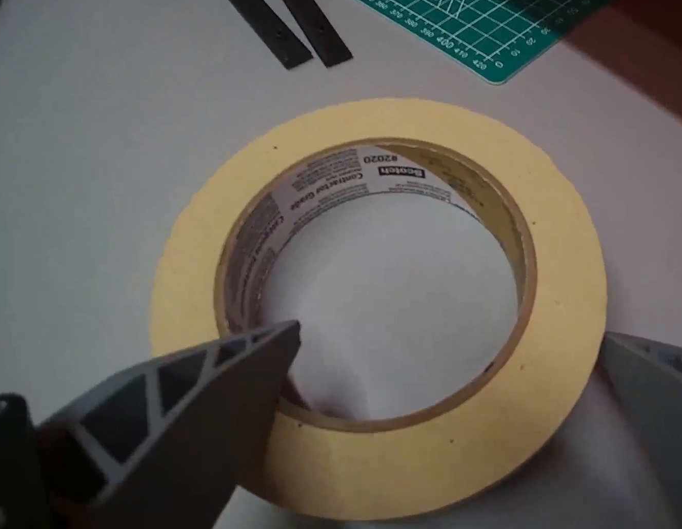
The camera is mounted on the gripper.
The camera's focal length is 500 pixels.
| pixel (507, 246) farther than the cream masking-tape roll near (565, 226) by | 2.4 centimeters |
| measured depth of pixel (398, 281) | 15.0 centimeters |
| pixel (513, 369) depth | 10.1 centimeters |
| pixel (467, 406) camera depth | 10.0 centimeters |
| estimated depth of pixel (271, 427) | 11.0 centimeters |
